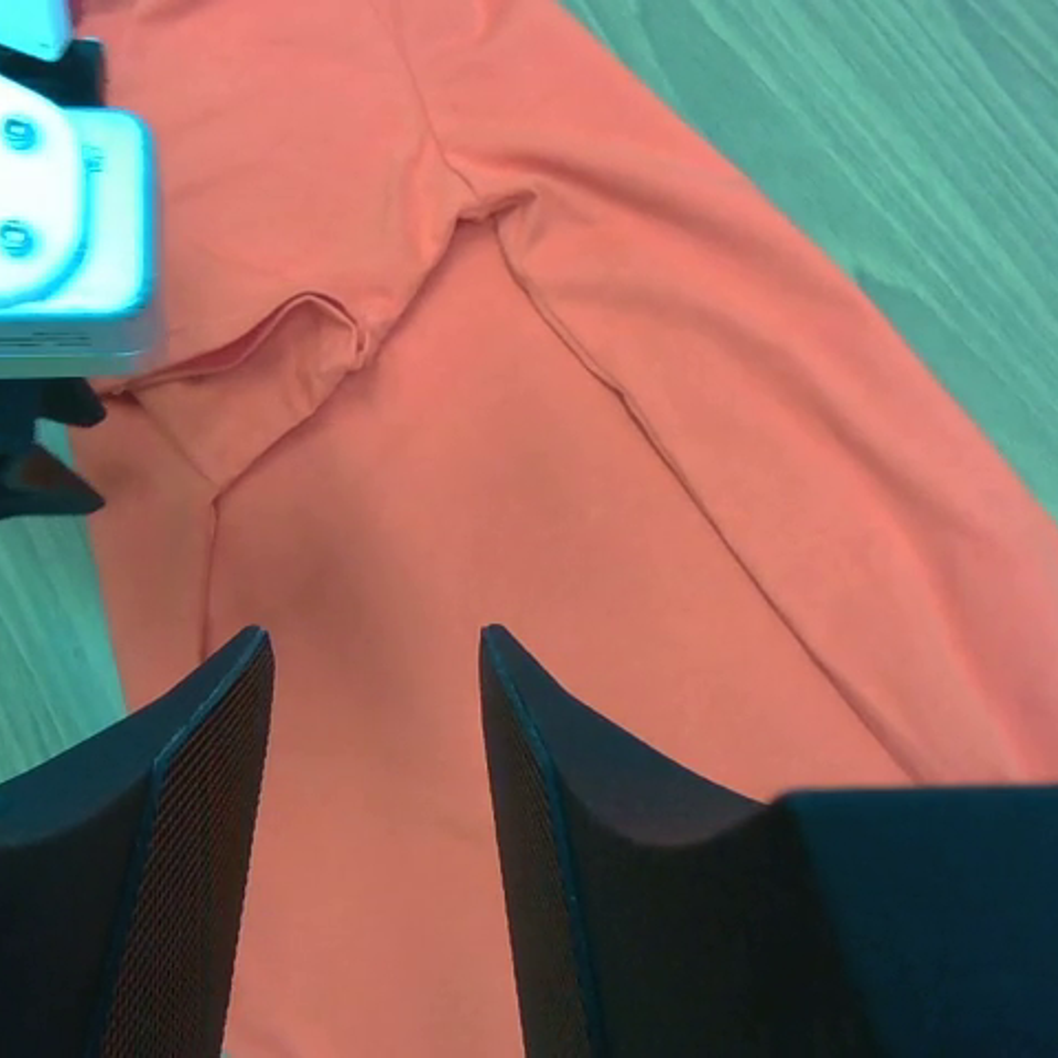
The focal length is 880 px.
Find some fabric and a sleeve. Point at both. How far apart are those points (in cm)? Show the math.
Fabric: at (514, 369), depth ~ 33.1 cm
Sleeve: at (856, 494), depth ~ 30.7 cm
Difference in the image plane ~ 12.8 cm
Depth difference = 33.1 - 30.7 = 2.4 cm
Straight-line distance = sqrt(difference in the image plane**2 + depth difference**2) = sqrt(12.8**2 + 2.4**2) = 13.0 cm
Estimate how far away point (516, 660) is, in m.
0.13
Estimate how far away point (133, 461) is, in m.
0.34
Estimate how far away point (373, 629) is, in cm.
31.9
